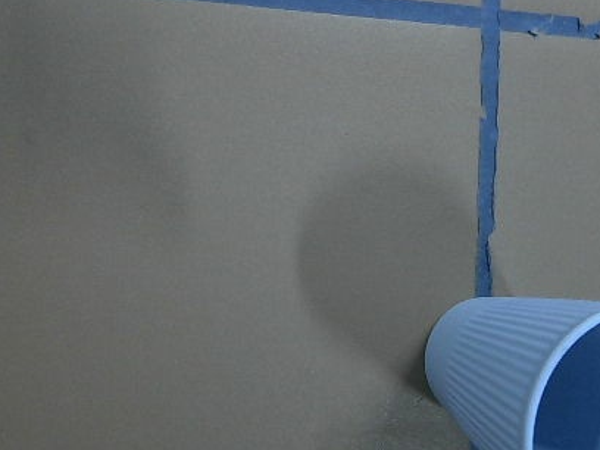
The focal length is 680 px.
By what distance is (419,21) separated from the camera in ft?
1.000

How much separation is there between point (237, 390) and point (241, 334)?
23 mm

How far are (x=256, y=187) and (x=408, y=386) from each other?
0.112 m

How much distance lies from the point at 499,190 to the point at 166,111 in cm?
15.5

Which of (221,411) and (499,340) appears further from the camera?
(221,411)

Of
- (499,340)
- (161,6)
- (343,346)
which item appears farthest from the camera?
(343,346)

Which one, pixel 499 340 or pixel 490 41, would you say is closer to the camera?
pixel 499 340

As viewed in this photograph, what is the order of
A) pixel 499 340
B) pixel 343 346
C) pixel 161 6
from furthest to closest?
pixel 343 346 → pixel 161 6 → pixel 499 340

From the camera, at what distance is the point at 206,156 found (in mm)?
287

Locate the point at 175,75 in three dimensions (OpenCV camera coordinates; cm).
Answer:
(-5.2, -6.2, 28.4)

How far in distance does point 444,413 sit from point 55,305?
0.175 metres

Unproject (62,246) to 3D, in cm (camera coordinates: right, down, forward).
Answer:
(-9.4, 0.8, 27.7)

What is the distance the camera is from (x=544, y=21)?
1.043 ft

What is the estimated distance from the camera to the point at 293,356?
29.8 centimetres

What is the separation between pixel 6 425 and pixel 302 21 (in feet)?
0.666

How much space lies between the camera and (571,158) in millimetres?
323

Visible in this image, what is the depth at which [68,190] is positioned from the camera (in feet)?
0.907

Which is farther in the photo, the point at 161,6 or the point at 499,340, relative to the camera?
the point at 161,6

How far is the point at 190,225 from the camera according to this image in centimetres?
28.7

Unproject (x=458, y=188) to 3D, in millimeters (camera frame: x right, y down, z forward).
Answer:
(73, -17, 311)

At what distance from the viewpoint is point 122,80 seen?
0.279 m

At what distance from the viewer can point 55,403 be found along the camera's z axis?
27.9 cm

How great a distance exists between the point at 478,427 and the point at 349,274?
8.6cm
